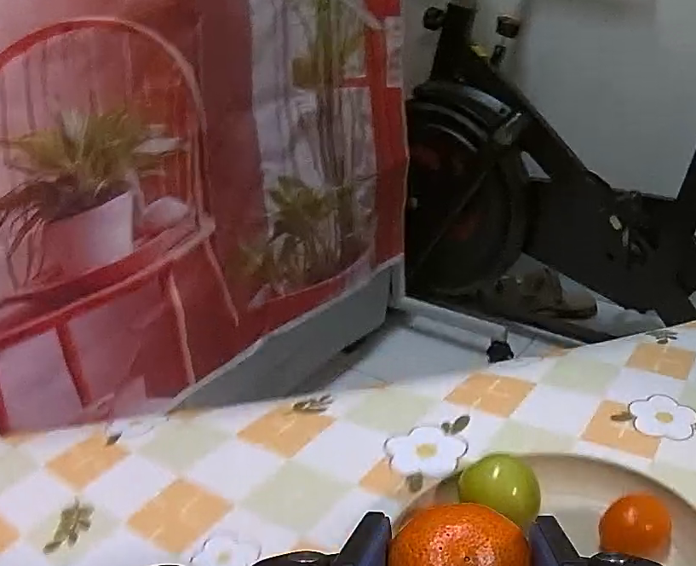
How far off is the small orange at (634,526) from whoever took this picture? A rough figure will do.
~12 in
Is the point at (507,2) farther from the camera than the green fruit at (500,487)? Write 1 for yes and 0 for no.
1
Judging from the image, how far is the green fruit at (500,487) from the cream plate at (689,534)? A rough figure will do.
~5 in
